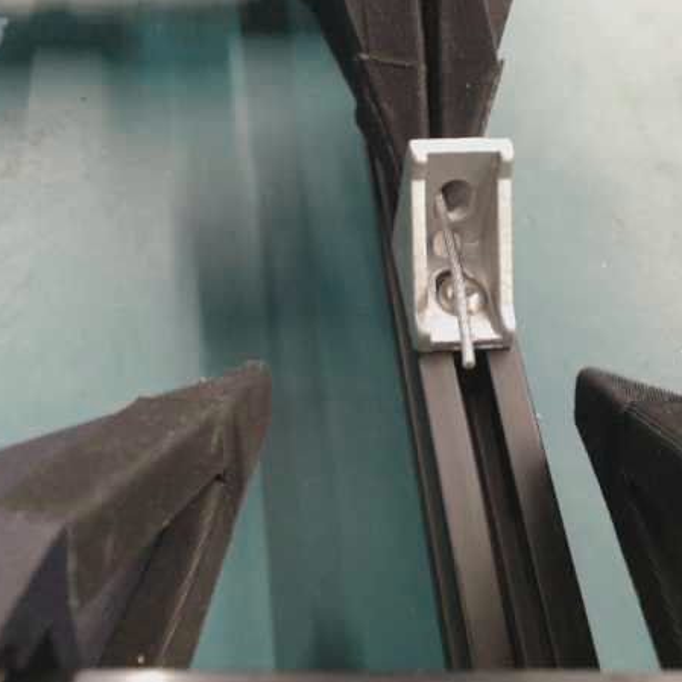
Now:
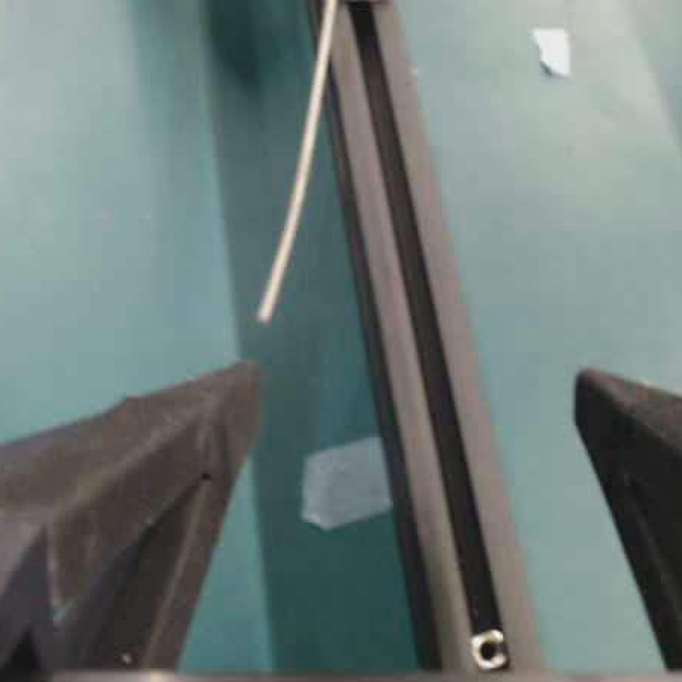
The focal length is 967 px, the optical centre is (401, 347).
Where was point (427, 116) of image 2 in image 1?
[551, 475]
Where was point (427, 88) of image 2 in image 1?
[549, 435]
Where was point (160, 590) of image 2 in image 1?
on the gripper
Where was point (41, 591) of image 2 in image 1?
on the gripper
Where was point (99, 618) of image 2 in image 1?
on the gripper
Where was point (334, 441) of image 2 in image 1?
out of view
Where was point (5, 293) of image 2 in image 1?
out of view
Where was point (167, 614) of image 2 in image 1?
on the gripper
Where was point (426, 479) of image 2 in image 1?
out of view
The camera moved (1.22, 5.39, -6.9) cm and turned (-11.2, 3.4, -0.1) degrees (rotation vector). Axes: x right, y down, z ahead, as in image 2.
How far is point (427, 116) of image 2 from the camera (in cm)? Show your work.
Same point in image 1: (551, 475)
Lens distortion: small
Corrected for the turn = (551, 475) rotated by (11.2, -3.4, 0.1) degrees = (492, 285)
Disparity in y = 285 - 116 = 169 px
Pixels from centre = 285 - 347 = -62 px
Depth = (focal length · move down - pixels from centre · move ahead) / disparity = (967 · 5.39 - (-62) · (-6.9)) / 169 = (5212.13 - 427.8) / 169 = 4784.33 / 169 = 28.3 cm
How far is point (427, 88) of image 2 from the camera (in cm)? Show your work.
Same point in image 1: (549, 435)
Lens distortion: small
Corrected for the turn = (549, 435) rotated by (11.2, -3.4, 0.1) degrees = (491, 246)
Disparity in y = 246 - 88 = 158 px
Pixels from centre = 246 - 347 = -101 px
Depth = (focal length · move down - pixels from centre · move ahead) / disparity = (967 · 5.39 - (-101) · (-6.9)) / 158 = (5212.13 - 696.9) / 158 = 4515.23 / 158 = 28.6 cm
